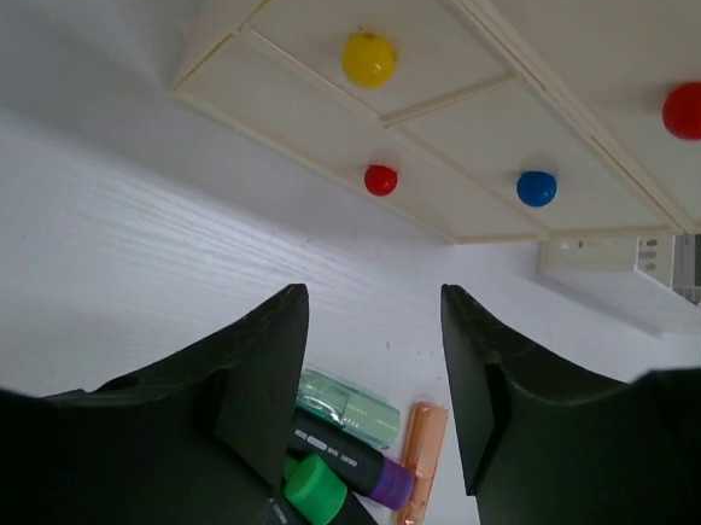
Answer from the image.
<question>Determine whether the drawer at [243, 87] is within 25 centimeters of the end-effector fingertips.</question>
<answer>yes</answer>
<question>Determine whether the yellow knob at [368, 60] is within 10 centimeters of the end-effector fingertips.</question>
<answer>yes</answer>
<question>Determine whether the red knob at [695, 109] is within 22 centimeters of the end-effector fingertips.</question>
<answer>yes</answer>
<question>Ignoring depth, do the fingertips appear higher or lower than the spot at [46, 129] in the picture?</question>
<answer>lower</answer>
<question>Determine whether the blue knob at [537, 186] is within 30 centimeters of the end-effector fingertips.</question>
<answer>yes</answer>
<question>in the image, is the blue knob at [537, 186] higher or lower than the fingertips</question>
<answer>higher</answer>
